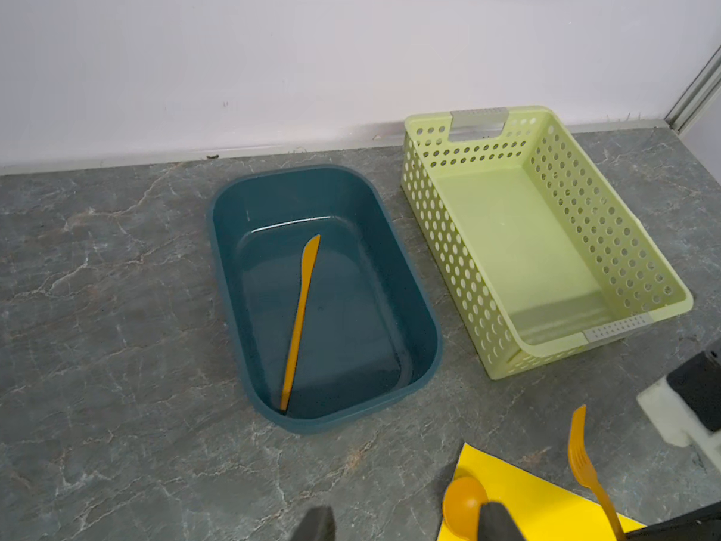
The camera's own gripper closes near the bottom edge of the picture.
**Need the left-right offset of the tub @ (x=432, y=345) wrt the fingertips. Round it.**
It comes to 3 centimeters to the right.

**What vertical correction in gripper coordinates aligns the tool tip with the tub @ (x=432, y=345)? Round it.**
You'd move 10 centimeters down.

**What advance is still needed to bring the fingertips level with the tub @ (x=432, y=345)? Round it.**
23 centimeters along the approach axis.

